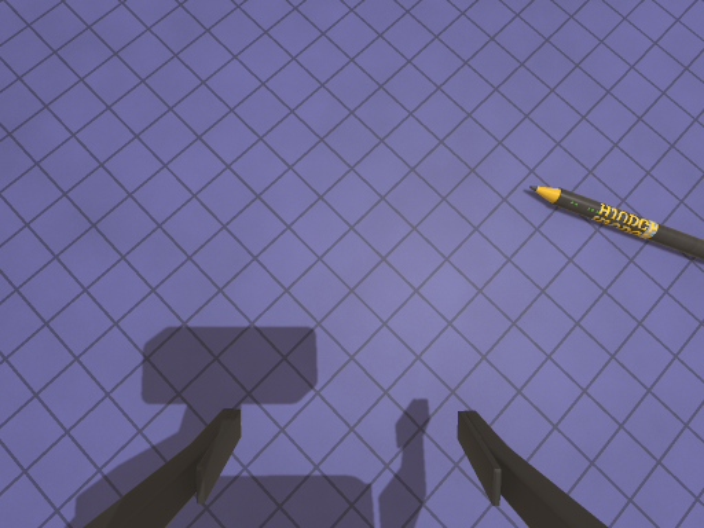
Input: Please state the horizontal and vertical adjustment that aligns the gripper's axis with the pen. Measure in centimeters. Just the number. Use signs: + is right and down.
Output: (+12.2, -6.8)
Input: Move the end effector until it points at the spot at (304, 348) — how far in each direction, sideways and vertical (centimeters)? Just the number. Positive means right and down.
Output: (-1.9, -1.4)
Input: How long is a straight line from the fingertips to the spot at (541, 297) (centimeters)? Just the number.
Output: 10.1
Input: Tell me the gap between the fingertips and the spot at (36, 143). Measure in centimeters. Just the number.
Output: 18.4
Input: In the approach direction, what's the distance between the fingertips and the pen (centimeters)? Just the number.
Output: 4.4
